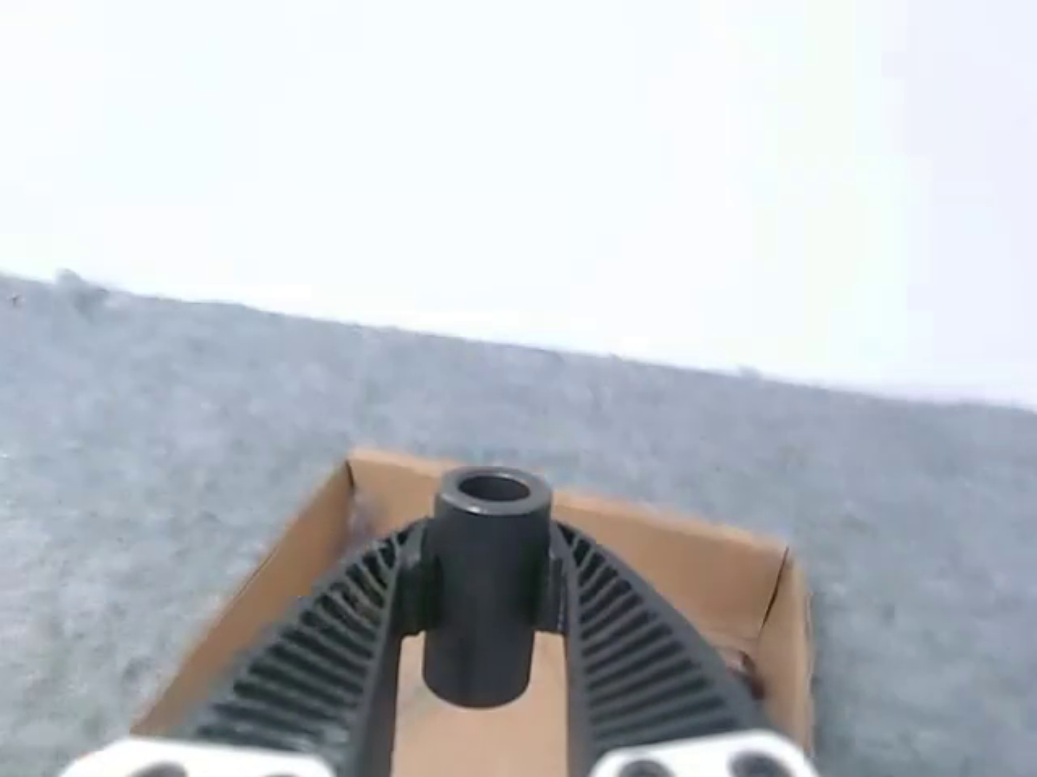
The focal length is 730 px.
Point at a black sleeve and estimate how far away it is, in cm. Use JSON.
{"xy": [483, 633], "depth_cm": 11.5}
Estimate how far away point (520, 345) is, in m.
0.392
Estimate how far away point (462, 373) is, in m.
0.371
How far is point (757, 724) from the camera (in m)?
0.079
